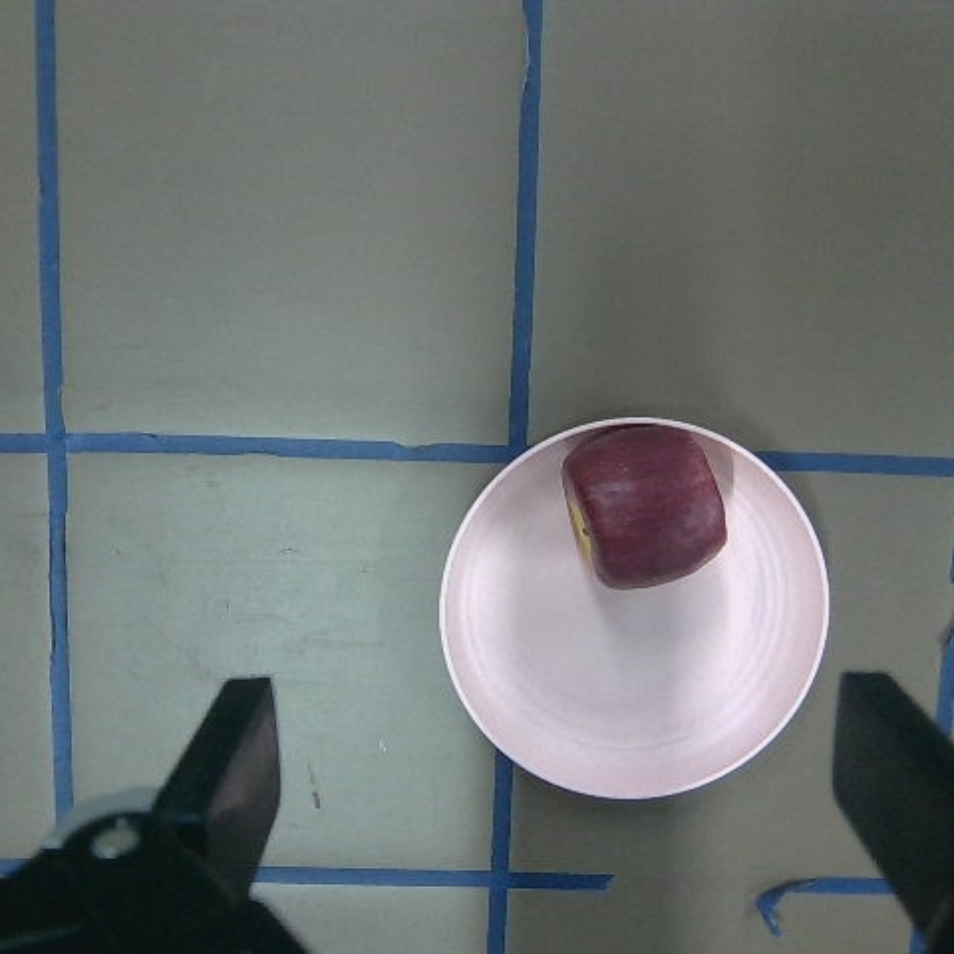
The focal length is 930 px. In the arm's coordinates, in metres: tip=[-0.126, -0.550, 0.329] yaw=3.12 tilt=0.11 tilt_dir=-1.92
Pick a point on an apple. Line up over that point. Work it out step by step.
Apple: at (640, 487)
Spot straight below the gripper: (503, 487)
Gap right in the picture ≈ 0.060 m
Gap up in the picture ≈ 0.005 m
Picture right, in the arm's axes = (cos(yaw), sin(yaw)) = (cos(3.12), sin(3.12)) = (-1.000, 0.022)
Picture up, in the arm's axes = (-sin(yaw), cos(yaw)) = (-0.022, -1.000)
Move = gap right × picture right + gap up × picture up = 0.060 × (-1.000, 0.022) + 0.005 × (-0.022, -1.000) = (-0.060, -0.004) m
Target = tip + move = (-0.126, -0.550) + (-0.060, -0.004) = (-0.186, -0.554) m
Length of the move = √((-0.060)² + (-0.004)²) = 0.060 m
Lined up before the move (within 0.02 m)? 0.060 ≥ 0.02, so no
